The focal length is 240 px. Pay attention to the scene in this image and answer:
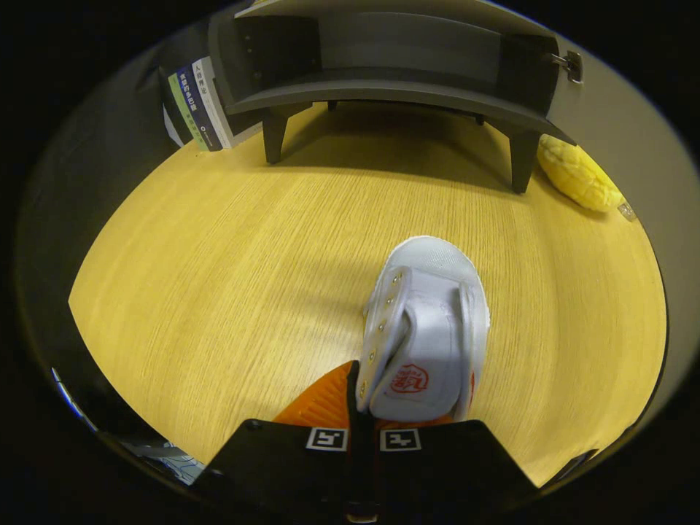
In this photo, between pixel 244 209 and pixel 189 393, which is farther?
pixel 244 209

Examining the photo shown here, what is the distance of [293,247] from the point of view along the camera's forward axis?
8.61 inches

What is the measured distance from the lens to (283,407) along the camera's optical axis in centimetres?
14.3

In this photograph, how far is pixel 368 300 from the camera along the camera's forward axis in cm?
18.2

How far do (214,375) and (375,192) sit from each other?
258 millimetres

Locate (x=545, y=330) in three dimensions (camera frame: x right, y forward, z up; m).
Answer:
(0.167, 0.147, -0.066)

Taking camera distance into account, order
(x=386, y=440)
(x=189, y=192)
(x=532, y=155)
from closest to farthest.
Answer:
(x=386, y=440)
(x=532, y=155)
(x=189, y=192)

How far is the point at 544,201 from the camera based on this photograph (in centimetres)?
22.2

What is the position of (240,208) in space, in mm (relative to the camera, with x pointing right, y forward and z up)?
(-132, 258, 74)

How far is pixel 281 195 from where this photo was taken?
0.849 ft

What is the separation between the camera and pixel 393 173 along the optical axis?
0.261 meters

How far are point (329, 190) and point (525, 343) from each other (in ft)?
0.845

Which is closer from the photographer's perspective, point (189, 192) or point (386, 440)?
point (386, 440)

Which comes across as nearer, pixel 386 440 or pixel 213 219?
pixel 386 440

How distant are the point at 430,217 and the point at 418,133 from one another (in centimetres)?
21.3

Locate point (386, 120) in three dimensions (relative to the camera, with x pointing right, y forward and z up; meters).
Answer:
(0.059, 0.355, 0.294)

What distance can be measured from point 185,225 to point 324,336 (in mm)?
251

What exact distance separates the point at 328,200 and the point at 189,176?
303 mm

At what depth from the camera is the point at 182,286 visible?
21.0 cm

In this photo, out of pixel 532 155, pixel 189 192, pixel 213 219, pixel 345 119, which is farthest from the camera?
pixel 345 119

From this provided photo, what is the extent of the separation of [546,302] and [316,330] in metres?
0.205

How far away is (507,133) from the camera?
192 millimetres

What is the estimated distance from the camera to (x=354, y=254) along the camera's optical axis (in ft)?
0.681
